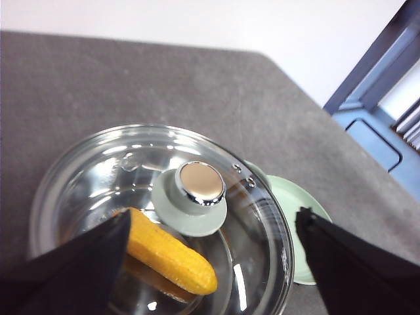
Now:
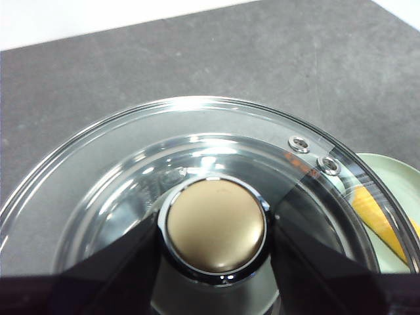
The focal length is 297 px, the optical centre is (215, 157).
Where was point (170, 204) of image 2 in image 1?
moved
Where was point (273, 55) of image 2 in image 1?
[207, 92]
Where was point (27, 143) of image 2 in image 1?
out of view
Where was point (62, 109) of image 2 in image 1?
[4, 95]
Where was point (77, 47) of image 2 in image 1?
[24, 43]
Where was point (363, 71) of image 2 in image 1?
[273, 118]
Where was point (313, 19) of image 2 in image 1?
[239, 72]
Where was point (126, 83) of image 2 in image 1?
[74, 85]
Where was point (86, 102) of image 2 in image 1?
[31, 93]
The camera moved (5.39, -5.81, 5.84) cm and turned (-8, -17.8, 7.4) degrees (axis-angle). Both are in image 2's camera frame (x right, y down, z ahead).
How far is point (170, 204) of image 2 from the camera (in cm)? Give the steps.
In image 1: it moved, so can't triangulate
Depth ≈ 11.3 cm
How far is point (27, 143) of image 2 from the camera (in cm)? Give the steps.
In image 1: out of view, so can't triangulate
Depth ≈ 43.3 cm
